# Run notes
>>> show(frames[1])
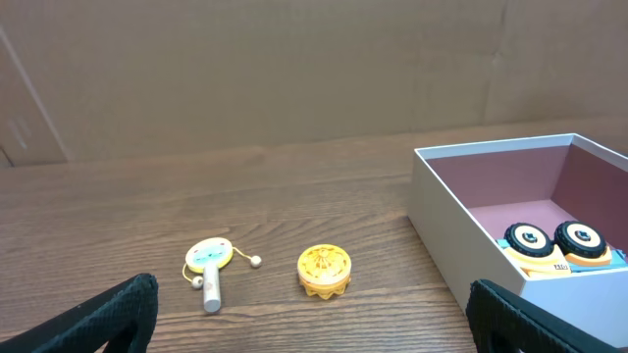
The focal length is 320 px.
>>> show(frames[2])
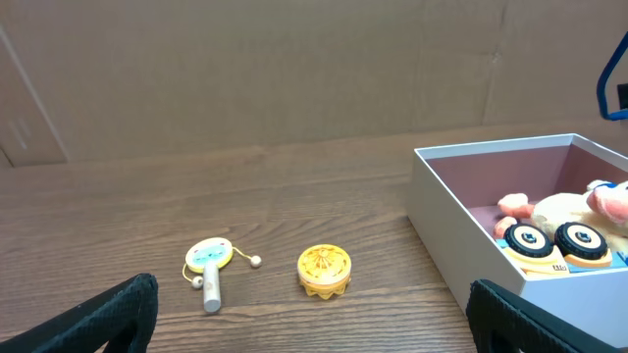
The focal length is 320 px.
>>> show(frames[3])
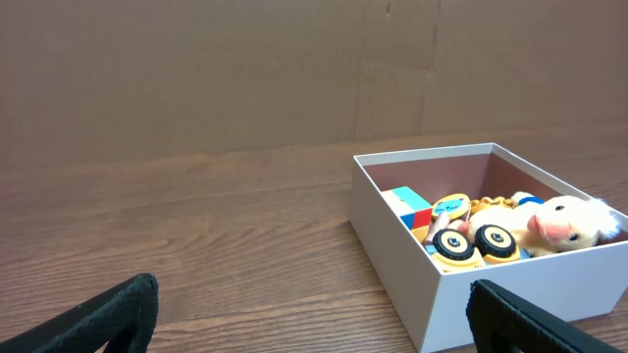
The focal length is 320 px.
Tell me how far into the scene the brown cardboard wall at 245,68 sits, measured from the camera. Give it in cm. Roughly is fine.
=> 54
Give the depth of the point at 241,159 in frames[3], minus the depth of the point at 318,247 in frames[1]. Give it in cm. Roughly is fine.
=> 25
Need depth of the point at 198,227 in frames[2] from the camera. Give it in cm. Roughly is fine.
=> 40
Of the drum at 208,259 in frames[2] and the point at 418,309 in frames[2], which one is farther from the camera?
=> drum at 208,259 in frames[2]
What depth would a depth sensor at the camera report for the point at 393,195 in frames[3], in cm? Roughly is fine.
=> 37
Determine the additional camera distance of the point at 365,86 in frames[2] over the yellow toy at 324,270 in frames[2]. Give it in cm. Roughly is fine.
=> 28
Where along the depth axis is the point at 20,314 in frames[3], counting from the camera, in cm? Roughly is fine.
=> 29
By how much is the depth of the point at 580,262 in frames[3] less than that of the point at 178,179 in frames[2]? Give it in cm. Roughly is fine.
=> 29
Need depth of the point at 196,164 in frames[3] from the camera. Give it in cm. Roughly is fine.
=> 56
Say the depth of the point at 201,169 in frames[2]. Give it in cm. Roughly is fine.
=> 55
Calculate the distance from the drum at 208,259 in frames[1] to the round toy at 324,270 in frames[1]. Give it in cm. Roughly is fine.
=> 13
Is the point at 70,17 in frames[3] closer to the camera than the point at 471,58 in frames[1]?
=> Yes
